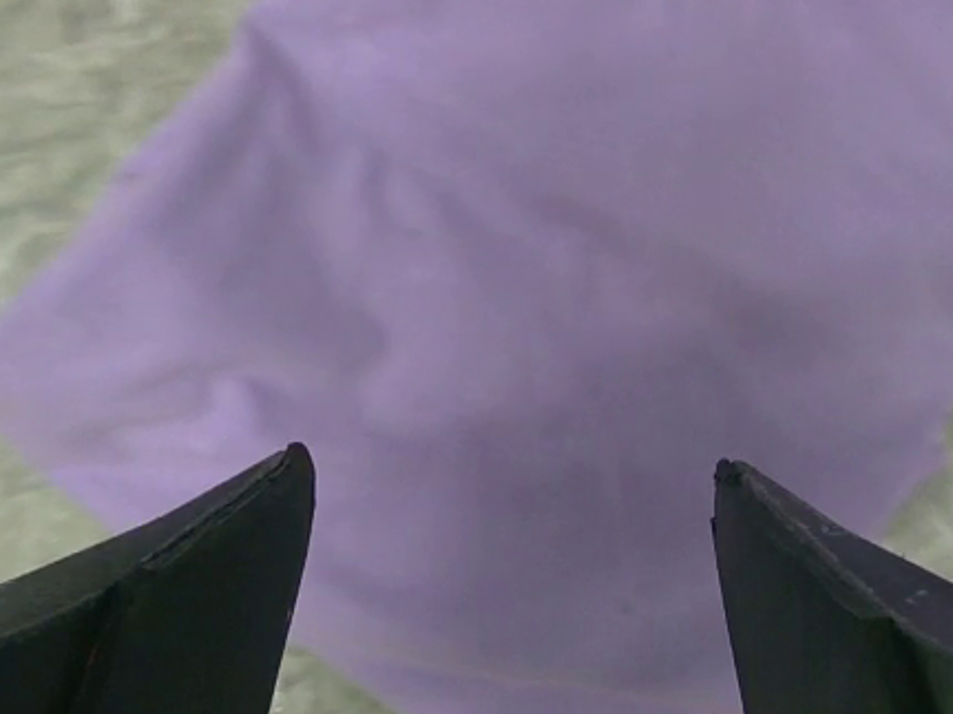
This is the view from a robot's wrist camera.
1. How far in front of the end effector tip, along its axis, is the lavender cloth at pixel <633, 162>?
123 mm ahead.
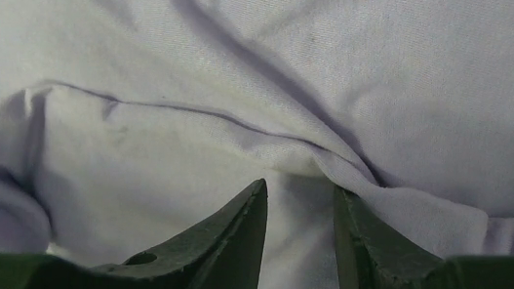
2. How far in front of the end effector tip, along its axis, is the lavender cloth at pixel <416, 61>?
20 mm ahead.
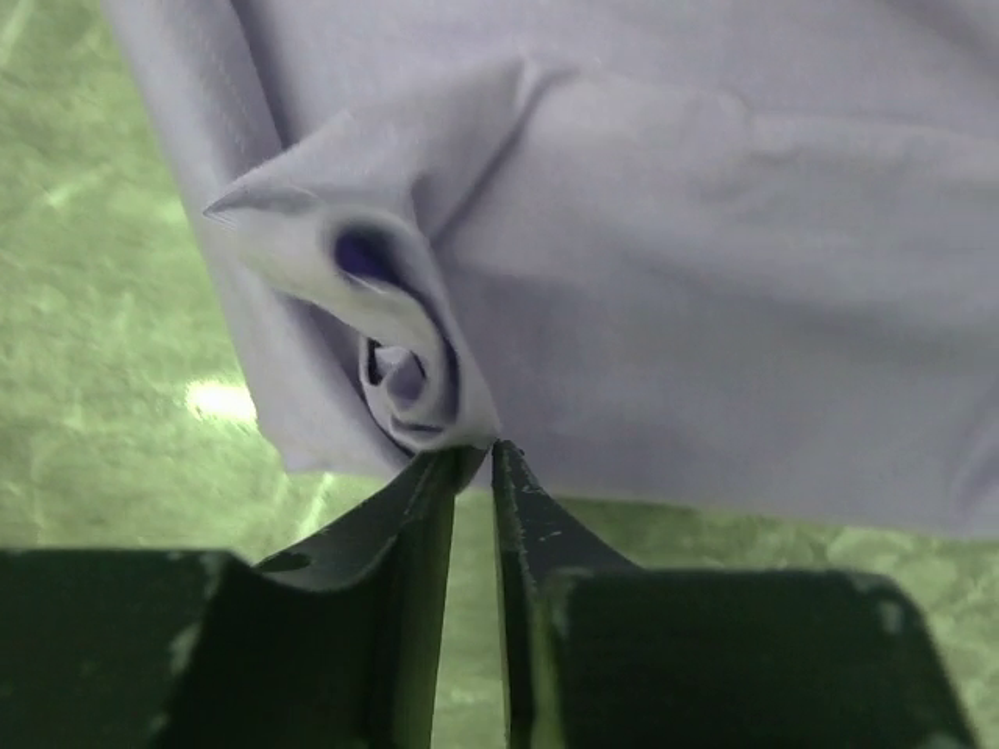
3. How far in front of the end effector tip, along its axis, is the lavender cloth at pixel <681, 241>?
53 mm ahead.
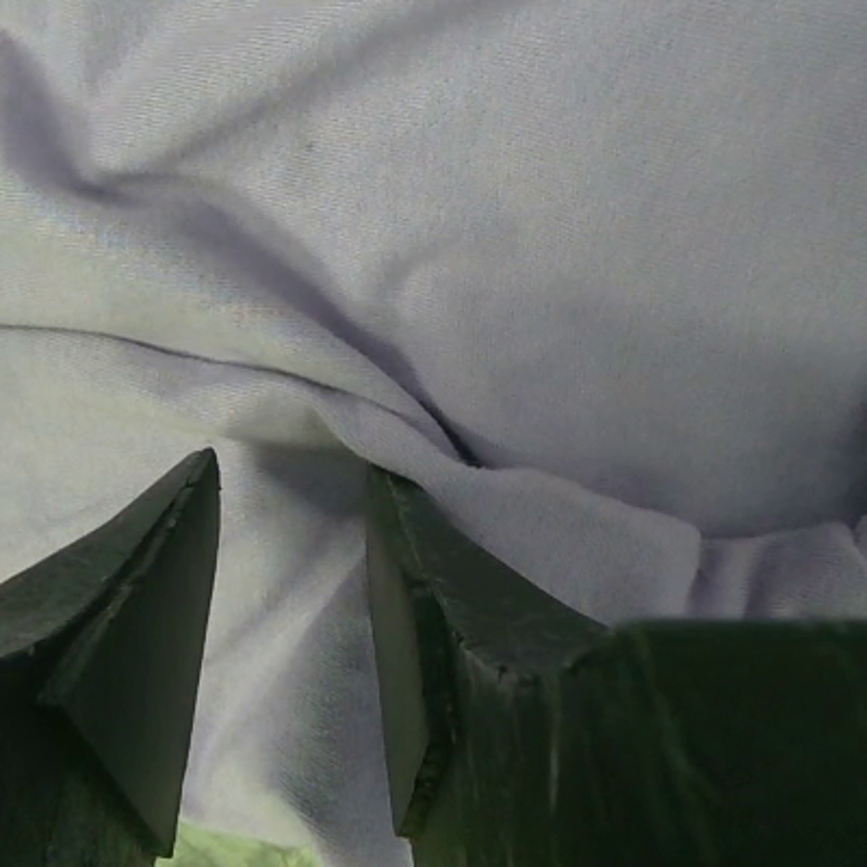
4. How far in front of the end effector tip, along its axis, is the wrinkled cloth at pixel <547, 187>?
21 mm ahead.
